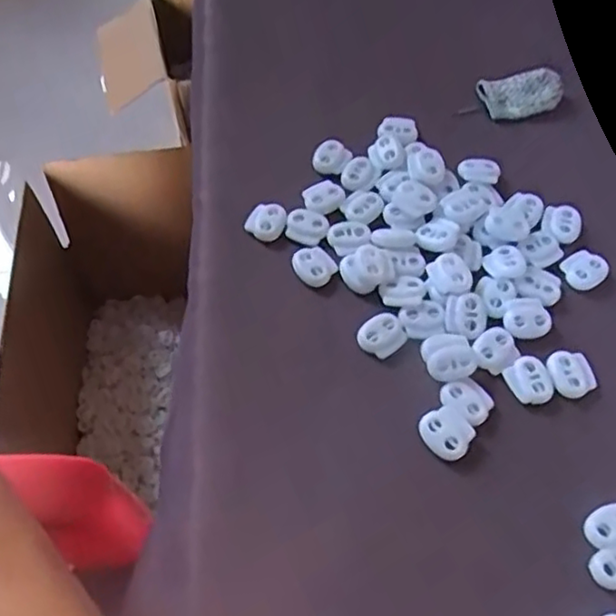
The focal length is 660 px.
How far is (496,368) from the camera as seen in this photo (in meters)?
0.300

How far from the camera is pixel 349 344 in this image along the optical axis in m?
0.307

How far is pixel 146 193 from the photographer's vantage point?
28.77 inches

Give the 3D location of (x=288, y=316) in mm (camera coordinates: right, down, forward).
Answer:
(-10, 4, 316)

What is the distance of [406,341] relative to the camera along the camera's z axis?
1.010 feet

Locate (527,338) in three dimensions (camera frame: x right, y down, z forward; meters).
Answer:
(0.102, 0.014, 0.308)

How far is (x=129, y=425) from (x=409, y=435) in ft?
1.721

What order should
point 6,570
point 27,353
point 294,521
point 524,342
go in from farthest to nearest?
point 27,353
point 524,342
point 294,521
point 6,570

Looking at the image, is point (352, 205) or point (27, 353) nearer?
point (352, 205)

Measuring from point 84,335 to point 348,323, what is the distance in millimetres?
572

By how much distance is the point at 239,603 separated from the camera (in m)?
0.256

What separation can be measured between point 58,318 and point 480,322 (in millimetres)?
551

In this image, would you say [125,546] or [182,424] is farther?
[125,546]

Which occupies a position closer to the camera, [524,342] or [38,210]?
[524,342]

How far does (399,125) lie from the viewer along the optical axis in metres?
0.378

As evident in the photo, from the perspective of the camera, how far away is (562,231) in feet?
1.116

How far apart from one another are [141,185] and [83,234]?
0.107 m

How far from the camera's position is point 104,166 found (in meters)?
0.679

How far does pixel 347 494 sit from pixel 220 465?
55 mm

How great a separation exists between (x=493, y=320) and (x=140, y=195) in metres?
0.518

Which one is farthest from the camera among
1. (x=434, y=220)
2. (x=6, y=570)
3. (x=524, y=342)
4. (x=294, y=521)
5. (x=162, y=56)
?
(x=162, y=56)

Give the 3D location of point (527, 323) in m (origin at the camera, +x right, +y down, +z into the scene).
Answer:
(0.103, 0.007, 0.310)

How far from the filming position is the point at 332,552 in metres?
0.262
